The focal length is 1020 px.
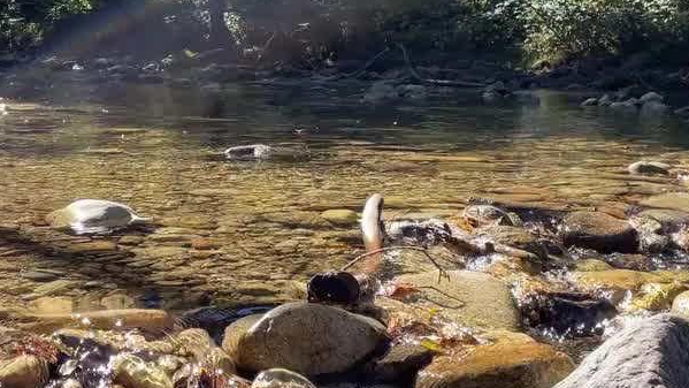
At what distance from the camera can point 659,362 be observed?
140 inches

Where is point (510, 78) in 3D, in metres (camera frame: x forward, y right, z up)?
(20.07, 3.14, 2.22)

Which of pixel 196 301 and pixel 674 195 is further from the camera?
pixel 674 195

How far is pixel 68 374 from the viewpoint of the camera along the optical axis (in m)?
3.97

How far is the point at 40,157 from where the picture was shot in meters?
9.95

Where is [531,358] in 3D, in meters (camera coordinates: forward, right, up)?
(4.01, 0.69, -0.61)

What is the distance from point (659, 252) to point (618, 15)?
14.3m

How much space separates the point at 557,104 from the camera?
1647 centimetres

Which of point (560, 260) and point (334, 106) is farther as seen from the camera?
point (334, 106)

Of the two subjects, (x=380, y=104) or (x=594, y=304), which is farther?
(x=380, y=104)

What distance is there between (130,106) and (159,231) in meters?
9.88

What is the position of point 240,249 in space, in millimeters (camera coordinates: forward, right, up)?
(6156, -626, -332)

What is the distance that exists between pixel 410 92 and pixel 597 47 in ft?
14.3

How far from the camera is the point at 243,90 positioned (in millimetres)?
19529

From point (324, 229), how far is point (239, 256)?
91 centimetres

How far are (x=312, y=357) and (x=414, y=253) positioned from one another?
1.79 metres

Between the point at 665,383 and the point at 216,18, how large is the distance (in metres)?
22.5

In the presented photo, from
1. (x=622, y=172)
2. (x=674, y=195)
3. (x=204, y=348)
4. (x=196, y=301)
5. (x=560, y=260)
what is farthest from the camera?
(x=622, y=172)

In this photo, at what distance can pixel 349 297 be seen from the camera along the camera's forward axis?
4888 mm

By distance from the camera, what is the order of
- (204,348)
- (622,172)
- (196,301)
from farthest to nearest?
(622,172), (196,301), (204,348)

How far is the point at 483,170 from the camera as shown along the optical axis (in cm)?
941

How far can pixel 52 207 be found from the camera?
7213 mm

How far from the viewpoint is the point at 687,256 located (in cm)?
626
